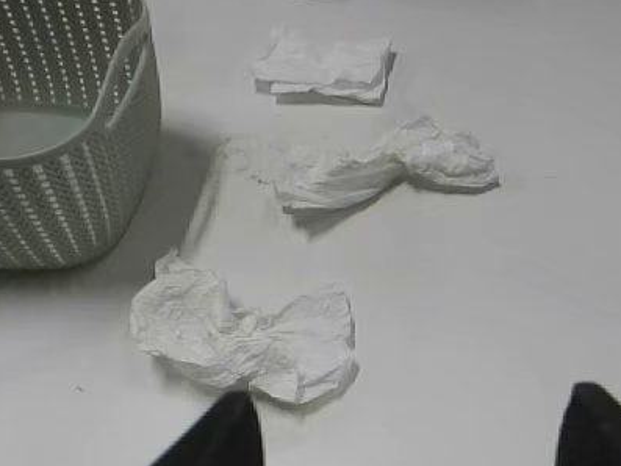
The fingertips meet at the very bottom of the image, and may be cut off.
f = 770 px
fingertip-to-basket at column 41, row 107 distance (cm) = 43.9
